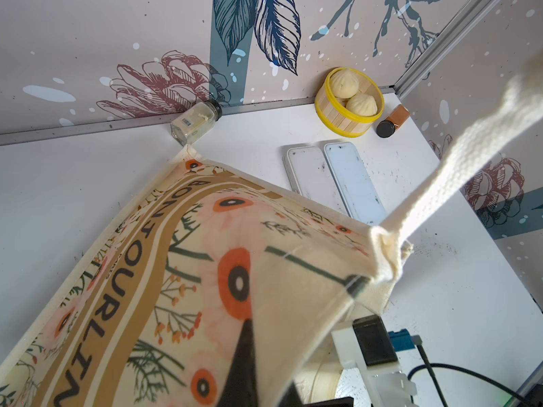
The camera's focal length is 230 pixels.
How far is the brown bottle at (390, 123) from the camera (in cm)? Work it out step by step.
Actual size ≈ 11.0 cm
Endpoints: (378, 136), (406, 108)
Apparent size = √((406 − 378)² + (136 − 108)²) = 40 px
Depth = focal length × actual size / apparent size = 230 × 11.0 / 40 = 63.2 cm
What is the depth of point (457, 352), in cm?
44.7
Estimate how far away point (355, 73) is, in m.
0.59
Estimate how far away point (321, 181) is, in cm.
48.5
